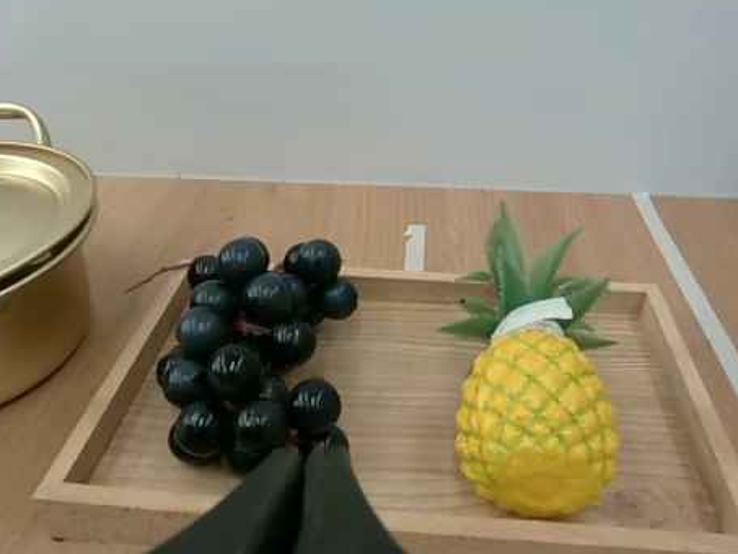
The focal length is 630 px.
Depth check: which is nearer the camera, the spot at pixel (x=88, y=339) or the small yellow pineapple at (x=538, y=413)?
The small yellow pineapple at (x=538, y=413)

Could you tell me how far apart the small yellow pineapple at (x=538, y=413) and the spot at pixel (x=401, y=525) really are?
6.1 cm

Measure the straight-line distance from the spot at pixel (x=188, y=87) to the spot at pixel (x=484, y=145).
21.6 cm

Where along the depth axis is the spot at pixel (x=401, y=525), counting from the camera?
21.4 cm

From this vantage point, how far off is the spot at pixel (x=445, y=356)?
31.0 cm

